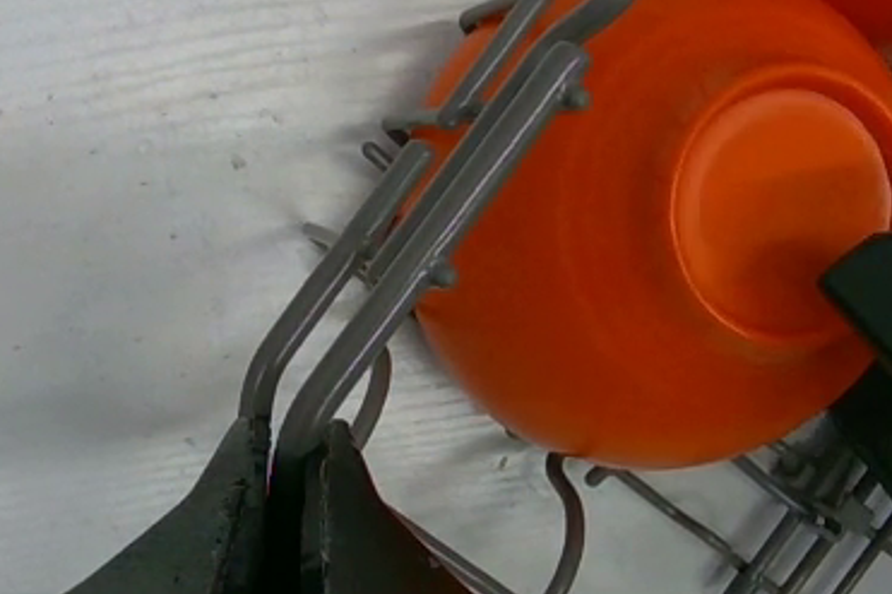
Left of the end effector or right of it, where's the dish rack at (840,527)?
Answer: right
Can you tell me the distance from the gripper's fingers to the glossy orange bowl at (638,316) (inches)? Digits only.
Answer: 2.7
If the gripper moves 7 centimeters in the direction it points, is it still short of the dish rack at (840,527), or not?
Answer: no
